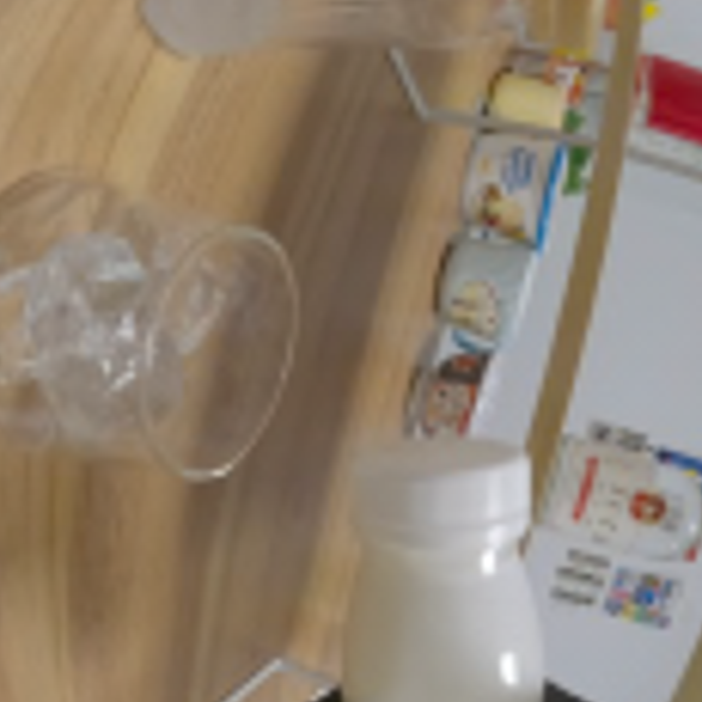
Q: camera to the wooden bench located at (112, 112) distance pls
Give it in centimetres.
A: 15.6 cm or so.
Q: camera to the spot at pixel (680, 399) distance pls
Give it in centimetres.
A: 172.4 cm or so.
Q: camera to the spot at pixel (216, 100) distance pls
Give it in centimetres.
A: 20.1 cm or so.
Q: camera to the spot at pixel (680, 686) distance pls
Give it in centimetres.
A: 27.7 cm or so.
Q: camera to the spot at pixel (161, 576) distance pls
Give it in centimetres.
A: 24.0 cm or so.
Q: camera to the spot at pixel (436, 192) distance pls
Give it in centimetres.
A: 51.3 cm or so.
